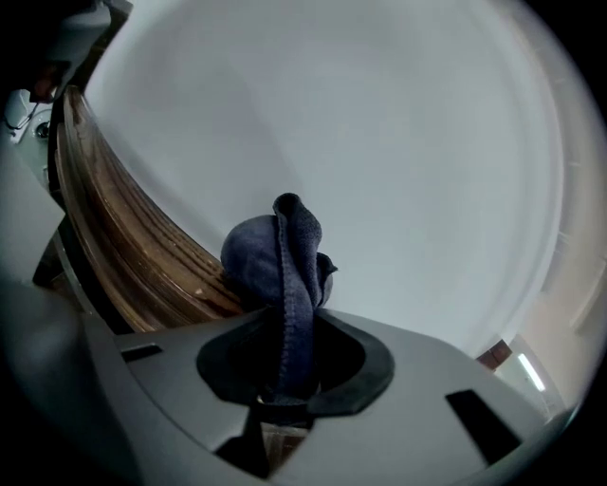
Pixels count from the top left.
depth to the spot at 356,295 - 22 cm.
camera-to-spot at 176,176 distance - 16 cm.
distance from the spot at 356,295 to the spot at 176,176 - 33 cm.
